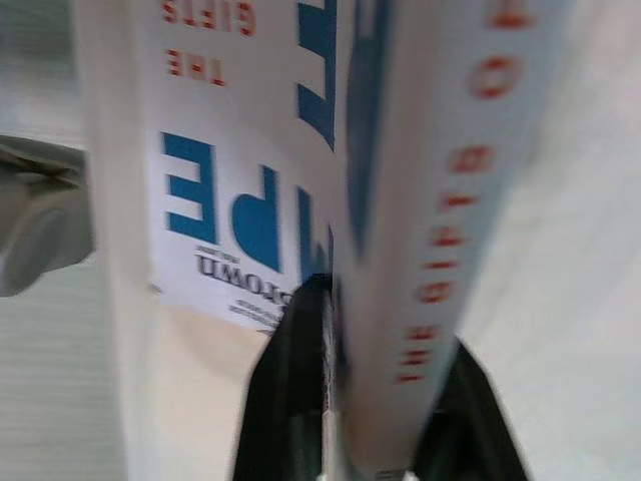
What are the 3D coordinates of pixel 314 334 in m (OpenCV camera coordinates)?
(-0.001, 0.018, 0.074)

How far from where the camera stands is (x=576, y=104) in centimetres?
11.8

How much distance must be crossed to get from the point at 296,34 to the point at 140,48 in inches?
1.73

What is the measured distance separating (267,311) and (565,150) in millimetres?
104

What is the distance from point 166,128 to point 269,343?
0.230 feet

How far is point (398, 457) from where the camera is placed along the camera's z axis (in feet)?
0.226

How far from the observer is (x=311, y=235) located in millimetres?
107

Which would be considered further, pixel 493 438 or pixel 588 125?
pixel 588 125

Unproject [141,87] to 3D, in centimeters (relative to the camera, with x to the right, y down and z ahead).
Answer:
(-4.9, -4.0, 11.0)

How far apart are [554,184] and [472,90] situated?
10.2 cm

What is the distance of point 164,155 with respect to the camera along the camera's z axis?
0.379 feet

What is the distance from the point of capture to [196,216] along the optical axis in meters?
0.120

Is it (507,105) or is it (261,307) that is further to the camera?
(261,307)

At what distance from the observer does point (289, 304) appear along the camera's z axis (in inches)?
3.31

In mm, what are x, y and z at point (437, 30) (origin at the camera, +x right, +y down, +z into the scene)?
(12, -22, 44)

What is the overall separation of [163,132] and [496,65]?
0.094 meters

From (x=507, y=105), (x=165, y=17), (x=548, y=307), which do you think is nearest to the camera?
(x=507, y=105)

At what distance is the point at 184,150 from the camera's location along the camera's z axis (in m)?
0.113

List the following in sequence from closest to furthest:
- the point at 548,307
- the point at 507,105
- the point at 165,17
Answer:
the point at 507,105, the point at 165,17, the point at 548,307

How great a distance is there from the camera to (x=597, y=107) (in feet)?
0.391

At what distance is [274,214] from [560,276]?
105 mm

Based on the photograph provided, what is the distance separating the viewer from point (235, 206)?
0.115 meters

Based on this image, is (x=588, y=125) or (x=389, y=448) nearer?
(x=389, y=448)
